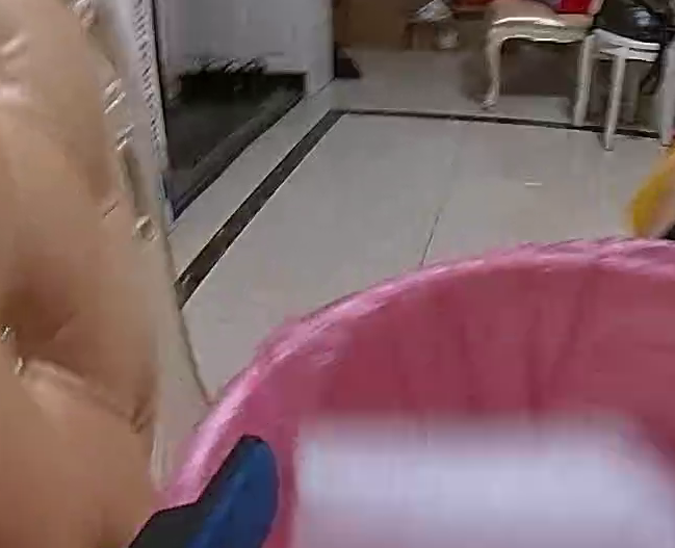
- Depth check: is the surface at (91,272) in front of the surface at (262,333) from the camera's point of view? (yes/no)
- yes
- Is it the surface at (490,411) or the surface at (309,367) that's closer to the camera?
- the surface at (309,367)
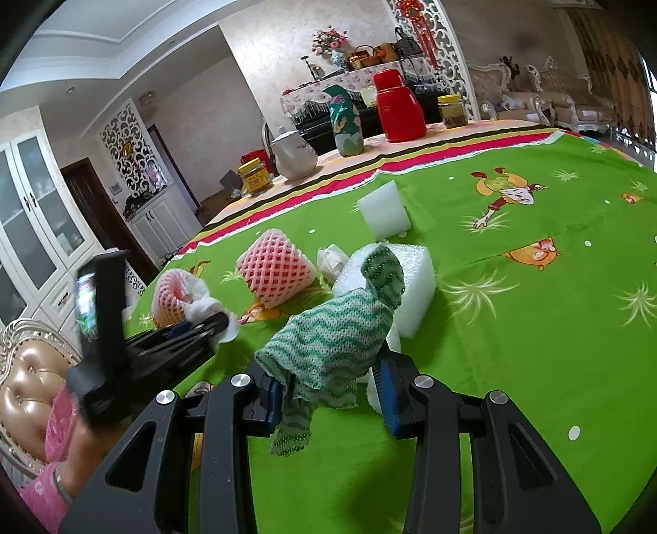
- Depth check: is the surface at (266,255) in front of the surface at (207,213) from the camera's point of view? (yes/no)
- yes
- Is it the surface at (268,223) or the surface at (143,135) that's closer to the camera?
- the surface at (268,223)
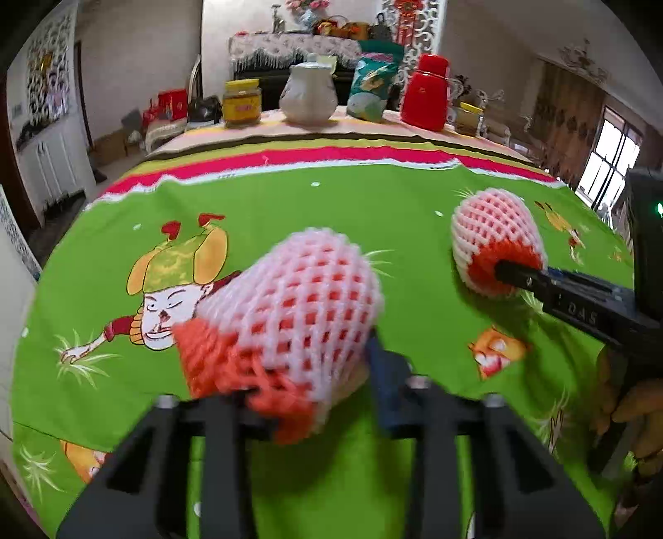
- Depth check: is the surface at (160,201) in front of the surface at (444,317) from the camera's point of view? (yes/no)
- no
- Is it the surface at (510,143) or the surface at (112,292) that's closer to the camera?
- the surface at (112,292)
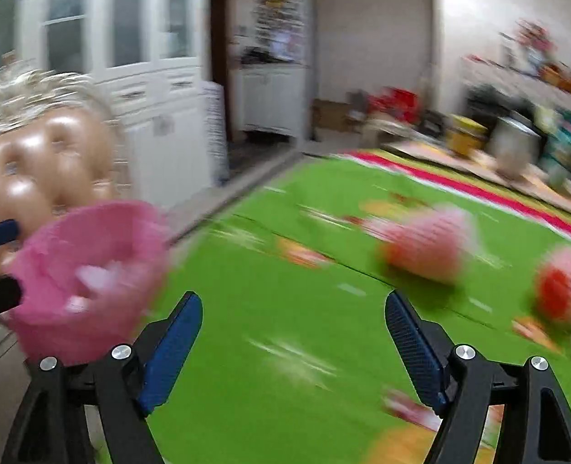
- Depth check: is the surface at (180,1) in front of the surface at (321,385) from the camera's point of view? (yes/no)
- no
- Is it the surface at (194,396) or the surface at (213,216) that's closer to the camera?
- the surface at (194,396)
